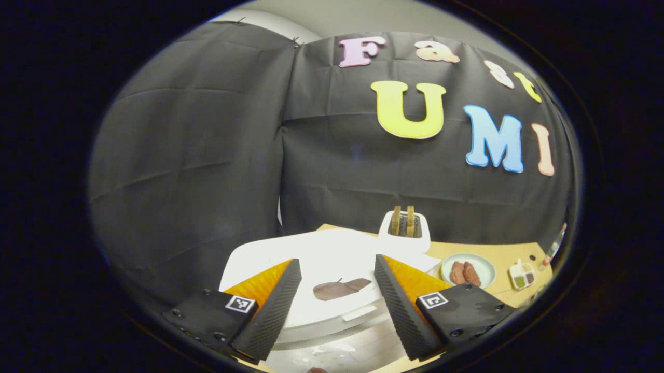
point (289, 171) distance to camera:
90.6cm
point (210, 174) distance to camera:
58.7cm
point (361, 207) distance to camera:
76.8cm
